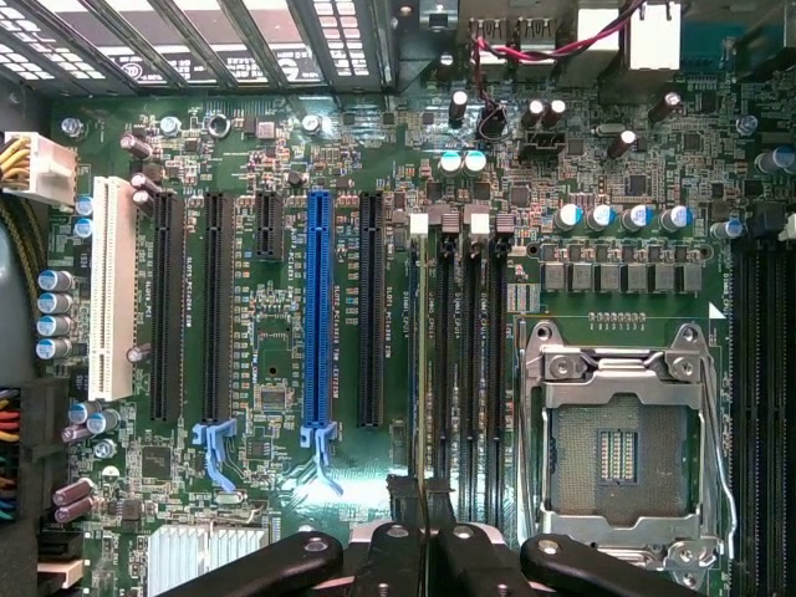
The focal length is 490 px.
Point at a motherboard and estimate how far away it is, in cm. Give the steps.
Location: (336, 297)
Edges: (64, 336), (731, 335)
Apparent size = √((731 - 64)² + (336 - 335)²) = 667 px
True size ≈ 27.0 cm
Distance = focal length × true size / apparent size = 490 × 27.0 / 667 = 19.8 cm
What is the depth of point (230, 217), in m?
0.198
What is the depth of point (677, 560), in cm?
18.4
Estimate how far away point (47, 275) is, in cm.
19.4
